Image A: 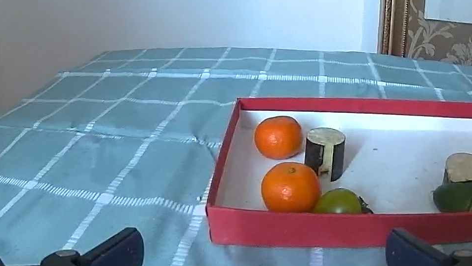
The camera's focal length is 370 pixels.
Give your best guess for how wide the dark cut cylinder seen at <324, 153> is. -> 3.2 centimeters, roughly.
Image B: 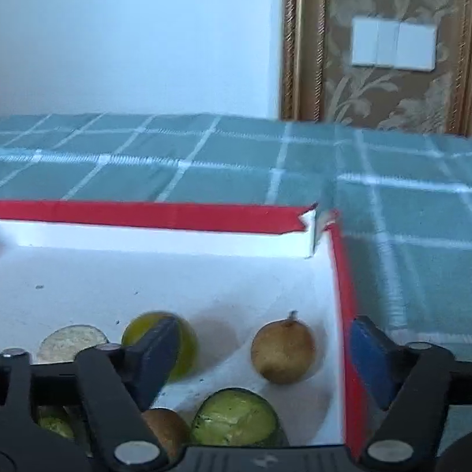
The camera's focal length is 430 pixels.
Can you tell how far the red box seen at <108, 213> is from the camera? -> Close to 26.8 centimeters.
